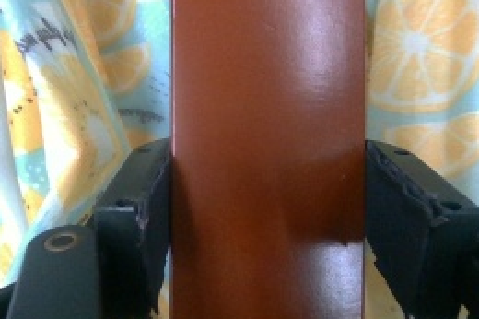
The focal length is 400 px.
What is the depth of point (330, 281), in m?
0.086
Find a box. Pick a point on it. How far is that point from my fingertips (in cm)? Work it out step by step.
Where the fingertips would meet: pixel (259, 176), depth ≈ 11.2 cm
Box: pixel (266, 117), depth ≈ 8.7 cm
Forward = object depth − fingertip depth = 8.7 − 11.2 = -2.5 cm
Right of the fingertips ≈ -0.1 cm
Down from the fingertips ≈ -1.4 cm
Distance = √(forward² + right² + down²) = √((-2.5)² + (-0.1)² + (-1.4)²) = 2.9 cm
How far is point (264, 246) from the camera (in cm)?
8.5
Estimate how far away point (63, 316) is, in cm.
5.0
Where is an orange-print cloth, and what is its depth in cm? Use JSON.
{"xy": [446, 43], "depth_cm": 13.2}
